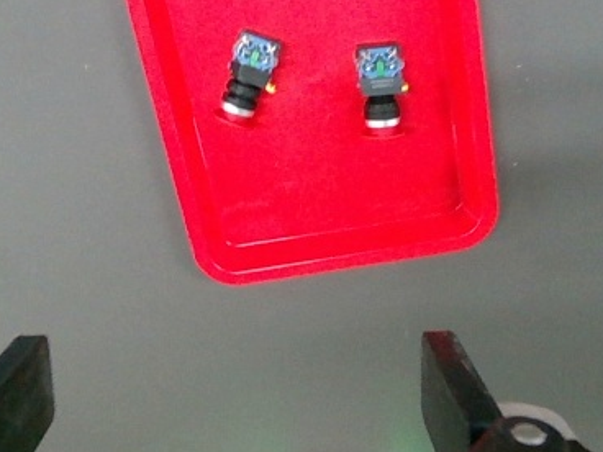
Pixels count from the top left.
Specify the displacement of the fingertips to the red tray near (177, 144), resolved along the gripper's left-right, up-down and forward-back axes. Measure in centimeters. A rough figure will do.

Left: 7 centimetres / up: 2 centimetres / forward: 37 centimetres

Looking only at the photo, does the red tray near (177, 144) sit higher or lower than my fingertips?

Higher

